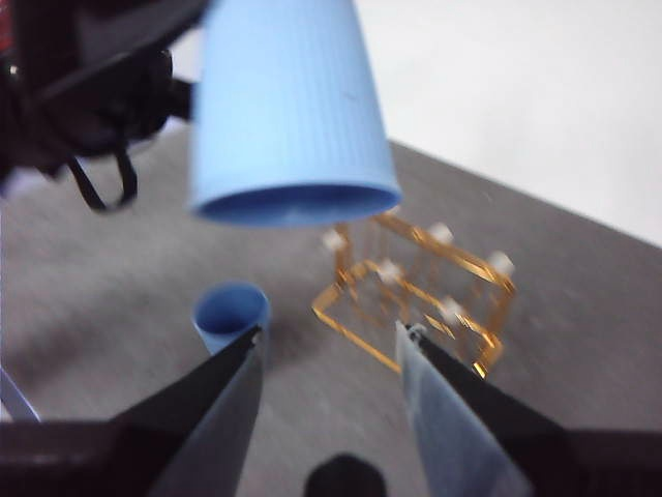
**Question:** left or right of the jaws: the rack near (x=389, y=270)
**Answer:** Looks like right.

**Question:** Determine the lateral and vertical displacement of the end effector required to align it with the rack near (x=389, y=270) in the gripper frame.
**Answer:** It's 2.2 in right and 5.5 in down.

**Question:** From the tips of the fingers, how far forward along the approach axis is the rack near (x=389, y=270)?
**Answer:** 14.1 in forward.

